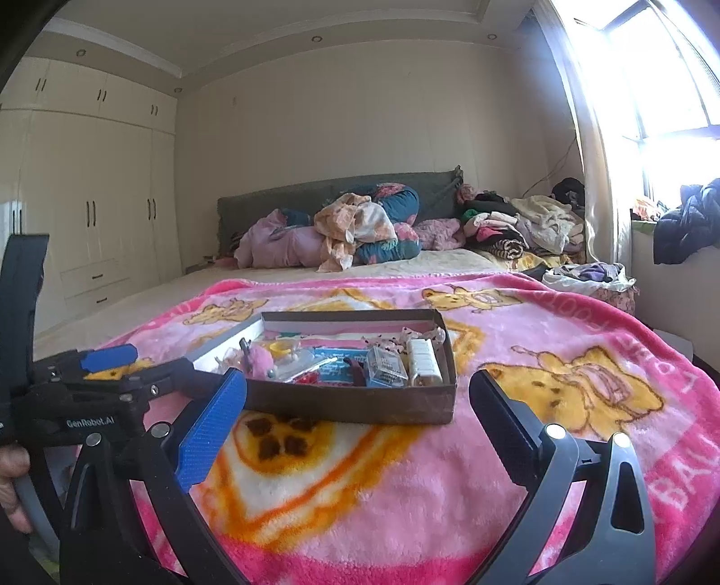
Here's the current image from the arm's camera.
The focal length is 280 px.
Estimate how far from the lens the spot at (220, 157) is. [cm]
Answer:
231
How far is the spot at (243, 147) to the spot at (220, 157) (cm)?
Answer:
28
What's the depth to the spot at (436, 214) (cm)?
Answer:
198
